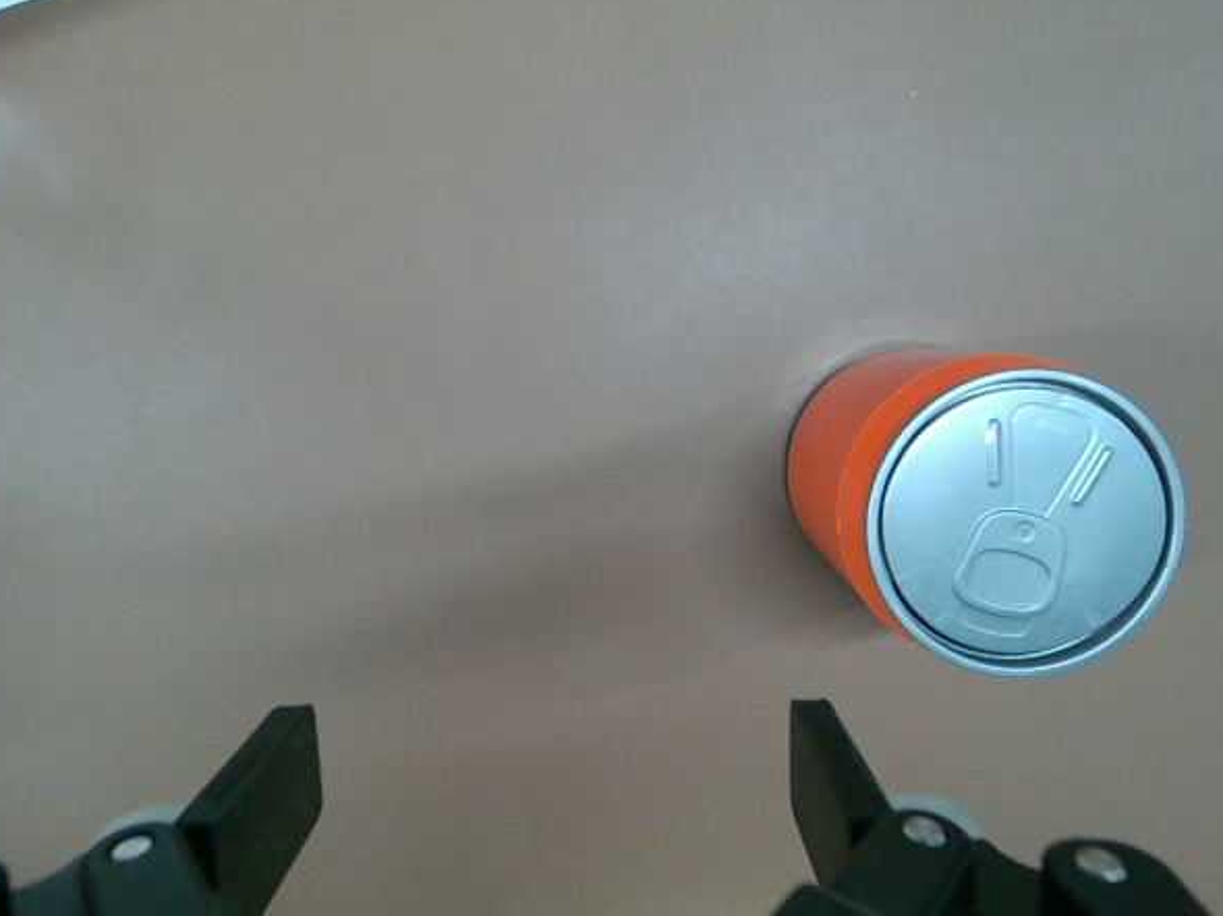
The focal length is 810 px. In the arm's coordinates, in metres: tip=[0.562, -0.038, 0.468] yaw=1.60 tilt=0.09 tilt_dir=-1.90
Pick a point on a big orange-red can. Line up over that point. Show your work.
Big orange-red can: pixel (987, 514)
Going straight down, the gripper lands at: (640, 446)
Error right in the picture ≈ 0.192 m
Error up in the picture ≈ -0.016 m
Picture right, in the arm's axes = (cos(yaw), sin(yaw)) = (cos(1.60), sin(1.60)) = (-0.029, 1.000)
Picture up, in the arm's axes = (-sin(yaw), cos(yaw)) = (-1.000, -0.029)
Move = error right * picture right + error up * picture up = 0.192 * (-0.029, 1.000) + (-0.016) * (-1.000, -0.029) = (0.010, 0.192) m
Target = tip + move = (0.562, -0.038) + (0.010, 0.192) = (0.572, 0.154) m
Length of the move = sqrt(0.010^2 + 0.192^2) = 0.192 m
Lined up before the move (within 0.02 m)? 0.192 >= 0.02, so no
